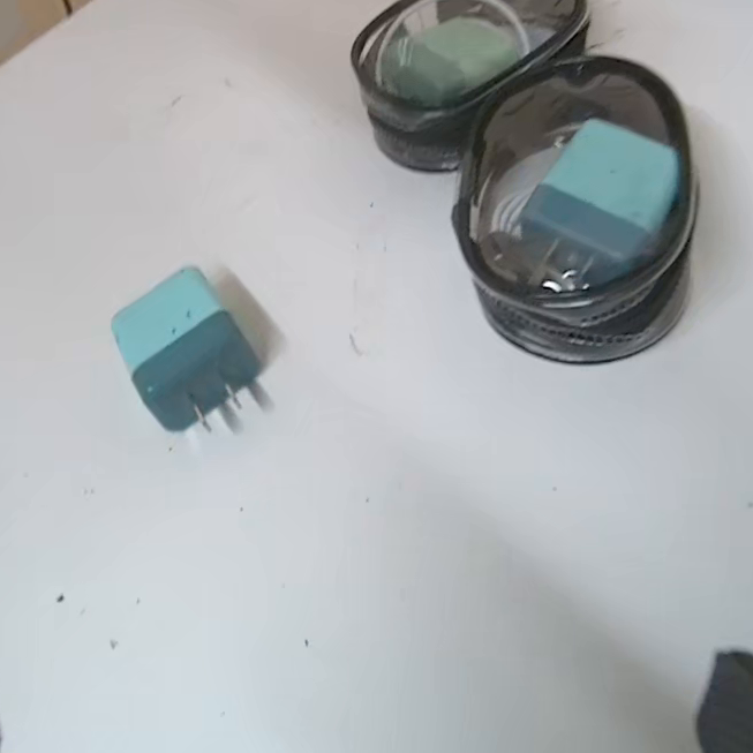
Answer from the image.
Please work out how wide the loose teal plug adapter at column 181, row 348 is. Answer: 4 cm
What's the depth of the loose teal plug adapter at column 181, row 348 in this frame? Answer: Maybe 27 cm.
